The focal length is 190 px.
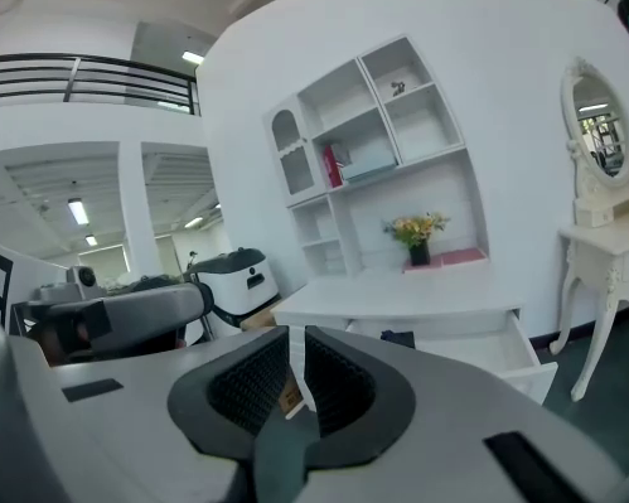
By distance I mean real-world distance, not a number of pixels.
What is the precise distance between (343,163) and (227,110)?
1.501 m

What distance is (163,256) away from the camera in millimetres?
4885

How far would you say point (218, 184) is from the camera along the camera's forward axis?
6.054 feet

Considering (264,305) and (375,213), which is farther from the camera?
(264,305)

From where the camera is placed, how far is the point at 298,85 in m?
1.093

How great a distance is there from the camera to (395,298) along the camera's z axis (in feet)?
2.370

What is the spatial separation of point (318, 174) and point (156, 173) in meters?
2.476

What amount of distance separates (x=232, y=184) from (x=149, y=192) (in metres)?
2.080

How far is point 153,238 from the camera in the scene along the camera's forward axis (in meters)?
1.322

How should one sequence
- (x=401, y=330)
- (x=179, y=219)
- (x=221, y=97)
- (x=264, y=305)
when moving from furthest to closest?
(x=179, y=219) → (x=221, y=97) → (x=264, y=305) → (x=401, y=330)

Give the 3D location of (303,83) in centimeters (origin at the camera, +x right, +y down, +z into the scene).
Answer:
(-7.0, -120.3, 107.3)

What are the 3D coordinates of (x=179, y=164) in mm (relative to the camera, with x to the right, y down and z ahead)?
(-1797, -1128, 2035)

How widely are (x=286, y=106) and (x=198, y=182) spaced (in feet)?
8.734

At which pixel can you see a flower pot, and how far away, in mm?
(416, 235), 821 mm

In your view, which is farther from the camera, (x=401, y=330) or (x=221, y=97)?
(x=221, y=97)

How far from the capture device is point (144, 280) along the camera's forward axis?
0.748m

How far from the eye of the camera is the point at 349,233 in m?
1.134

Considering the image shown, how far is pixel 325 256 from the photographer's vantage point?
1.368m
